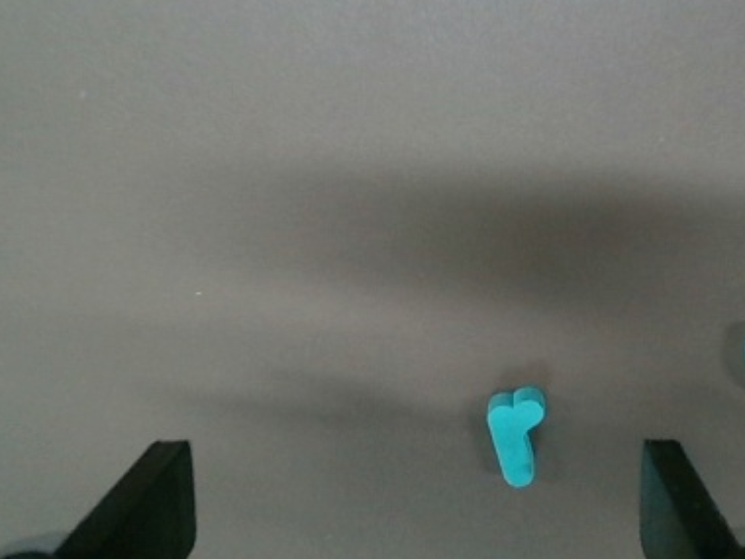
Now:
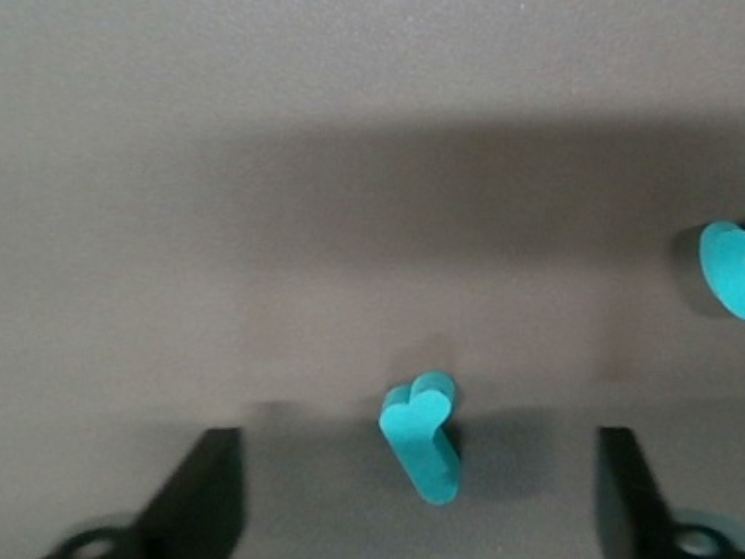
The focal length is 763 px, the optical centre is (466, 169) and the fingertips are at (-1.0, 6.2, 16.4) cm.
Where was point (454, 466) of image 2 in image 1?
[531, 460]
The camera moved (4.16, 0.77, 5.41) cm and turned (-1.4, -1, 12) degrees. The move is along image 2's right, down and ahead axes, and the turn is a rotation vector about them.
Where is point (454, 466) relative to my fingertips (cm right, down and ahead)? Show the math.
Match in image 1: (531, 460)
Lens distortion: small
Without the rotation = (531, 460) rotated by (1.4, 1, -12) degrees = (601, 419)
Shift in x = 601 - 454 = 147 px
Pixels from centre = 601 - 466 = 135 px
Depth = (focal length * move right - pixels from centre * move ahead) / shift = (763 * 4.16 - 135 * 5.41) / 147 = (3174.08 - 730.35) / 147 = 2443.73 / 147 = 16.6 cm
Right of the camera = (x - centre x) * depth / focal length = (454 - 466) * 16.6 / 763 = -0.3 cm
Down from the camera = (y - centre y) * depth / focal length = (466 - 169) * 16.6 / 763 = 6.5 cm
From the fingertips = (right, down, depth) - fingertips = (-0.3, 6.5, 16.6) - (-1.0, 6.2, 16.4) = (0.7, 0.3, 0.2) cm
Would closing now pinch that exact spot? yes
